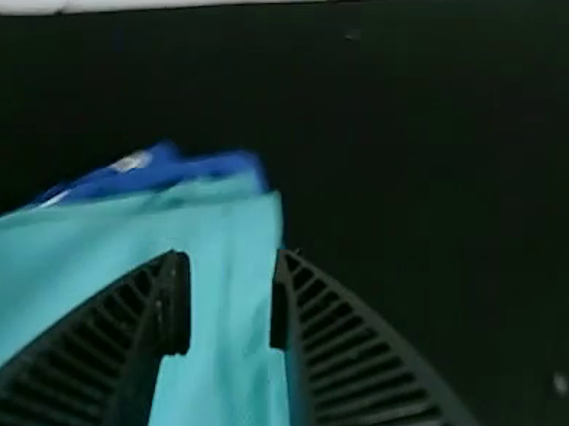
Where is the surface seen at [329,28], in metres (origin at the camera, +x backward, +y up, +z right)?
(-0.362, 0.103, 0.025)

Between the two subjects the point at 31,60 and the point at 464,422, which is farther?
the point at 31,60

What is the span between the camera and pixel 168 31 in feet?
1.084

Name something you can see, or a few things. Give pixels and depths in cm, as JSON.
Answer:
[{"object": "blue shirt", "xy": [151, 173], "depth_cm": 28.3}]

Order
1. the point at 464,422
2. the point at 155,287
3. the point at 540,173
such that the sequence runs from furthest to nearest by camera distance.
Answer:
the point at 540,173
the point at 155,287
the point at 464,422

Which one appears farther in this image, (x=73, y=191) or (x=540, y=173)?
(x=540, y=173)

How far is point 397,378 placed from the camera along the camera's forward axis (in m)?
0.096

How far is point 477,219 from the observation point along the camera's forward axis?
1.095ft

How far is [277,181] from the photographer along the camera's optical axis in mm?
312

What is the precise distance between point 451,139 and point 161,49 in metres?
0.159

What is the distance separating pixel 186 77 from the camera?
0.322 metres

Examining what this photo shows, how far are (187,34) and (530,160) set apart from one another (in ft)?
0.637

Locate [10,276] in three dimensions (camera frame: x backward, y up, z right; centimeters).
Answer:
(-22.5, -2.2, -9.6)

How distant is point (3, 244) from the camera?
230 millimetres

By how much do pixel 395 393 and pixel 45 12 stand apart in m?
0.289

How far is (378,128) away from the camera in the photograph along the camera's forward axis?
0.341 m

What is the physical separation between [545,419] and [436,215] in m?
0.100

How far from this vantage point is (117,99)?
0.306 metres
